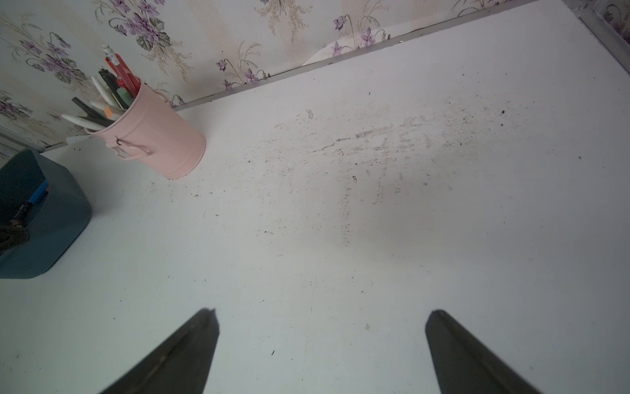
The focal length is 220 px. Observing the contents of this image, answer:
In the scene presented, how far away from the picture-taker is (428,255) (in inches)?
8.66

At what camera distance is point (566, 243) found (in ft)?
0.637

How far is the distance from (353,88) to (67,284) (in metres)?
0.525

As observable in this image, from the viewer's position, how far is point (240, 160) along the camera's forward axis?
0.345 m

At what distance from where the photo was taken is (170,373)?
0.070 metres

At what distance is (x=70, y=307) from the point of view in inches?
12.67

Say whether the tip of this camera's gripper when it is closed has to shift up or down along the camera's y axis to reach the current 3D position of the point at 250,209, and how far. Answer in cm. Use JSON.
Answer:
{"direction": "up", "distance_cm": 3.3}

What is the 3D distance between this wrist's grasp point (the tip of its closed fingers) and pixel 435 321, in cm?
4.9

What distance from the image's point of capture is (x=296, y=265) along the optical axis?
253 millimetres

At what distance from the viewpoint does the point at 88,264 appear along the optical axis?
0.347 metres

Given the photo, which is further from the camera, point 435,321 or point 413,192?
point 413,192

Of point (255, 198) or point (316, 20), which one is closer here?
point (255, 198)

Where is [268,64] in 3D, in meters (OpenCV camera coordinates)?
(-0.091, -0.240, 0.430)

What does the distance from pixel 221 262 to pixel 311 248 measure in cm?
12.0

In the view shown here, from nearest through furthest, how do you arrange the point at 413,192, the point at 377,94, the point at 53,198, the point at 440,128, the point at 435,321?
the point at 435,321, the point at 413,192, the point at 440,128, the point at 377,94, the point at 53,198

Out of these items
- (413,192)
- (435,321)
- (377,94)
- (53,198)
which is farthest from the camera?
(53,198)

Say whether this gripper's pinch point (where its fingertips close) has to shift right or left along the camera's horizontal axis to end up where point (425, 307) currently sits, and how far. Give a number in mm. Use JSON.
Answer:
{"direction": "right", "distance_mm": 101}

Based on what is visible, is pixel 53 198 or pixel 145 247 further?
pixel 53 198

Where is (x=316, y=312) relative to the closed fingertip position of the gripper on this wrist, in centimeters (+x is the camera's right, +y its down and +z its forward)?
(0.0, 6.1, 13.2)

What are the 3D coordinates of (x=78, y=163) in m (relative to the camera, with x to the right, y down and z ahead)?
(-0.506, -0.065, 0.471)

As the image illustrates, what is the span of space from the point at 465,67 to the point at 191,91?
50.3 cm

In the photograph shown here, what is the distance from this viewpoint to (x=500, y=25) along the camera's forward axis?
1.031ft

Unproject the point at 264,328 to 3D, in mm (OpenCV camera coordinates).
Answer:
(-54, 131, 235)

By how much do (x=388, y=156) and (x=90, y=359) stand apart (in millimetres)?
445

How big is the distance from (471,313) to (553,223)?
0.110 m

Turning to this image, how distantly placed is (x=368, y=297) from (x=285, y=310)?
89 mm

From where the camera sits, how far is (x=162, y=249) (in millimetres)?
316
